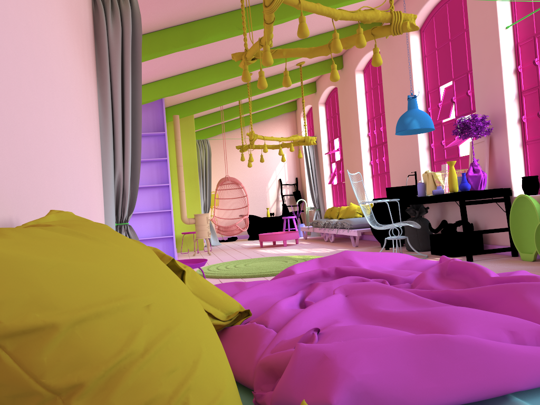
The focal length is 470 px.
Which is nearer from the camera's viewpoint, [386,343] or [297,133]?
[386,343]

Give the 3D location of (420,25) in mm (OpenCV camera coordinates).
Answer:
(2421, -2942, 7546)

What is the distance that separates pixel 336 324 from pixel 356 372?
43 centimetres

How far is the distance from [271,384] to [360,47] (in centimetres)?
361

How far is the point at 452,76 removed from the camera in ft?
22.6

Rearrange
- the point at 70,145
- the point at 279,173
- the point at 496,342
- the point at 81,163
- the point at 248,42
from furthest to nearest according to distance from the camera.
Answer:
the point at 279,173, the point at 248,42, the point at 81,163, the point at 70,145, the point at 496,342

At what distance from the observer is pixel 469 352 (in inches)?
46.1

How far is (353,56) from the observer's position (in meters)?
9.89

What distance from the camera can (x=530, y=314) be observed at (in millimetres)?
1446

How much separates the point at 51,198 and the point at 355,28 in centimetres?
743

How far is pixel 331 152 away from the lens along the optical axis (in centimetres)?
1168

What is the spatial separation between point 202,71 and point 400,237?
4.24 metres

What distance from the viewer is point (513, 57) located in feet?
18.4

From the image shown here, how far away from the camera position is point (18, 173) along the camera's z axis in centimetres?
171

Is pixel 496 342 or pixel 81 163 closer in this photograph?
pixel 496 342

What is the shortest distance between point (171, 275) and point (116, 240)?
0.53ft

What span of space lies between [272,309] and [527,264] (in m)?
4.13

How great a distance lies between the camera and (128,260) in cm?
104

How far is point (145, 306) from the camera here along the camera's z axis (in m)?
0.95

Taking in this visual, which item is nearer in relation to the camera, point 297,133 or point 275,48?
point 275,48

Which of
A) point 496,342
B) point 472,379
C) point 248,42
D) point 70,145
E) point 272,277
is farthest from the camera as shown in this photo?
point 248,42

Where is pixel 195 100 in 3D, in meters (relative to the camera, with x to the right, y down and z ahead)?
(-1.56, -2.25, 9.80)

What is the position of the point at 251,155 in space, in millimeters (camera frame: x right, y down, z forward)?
(-381, -1071, 9526)
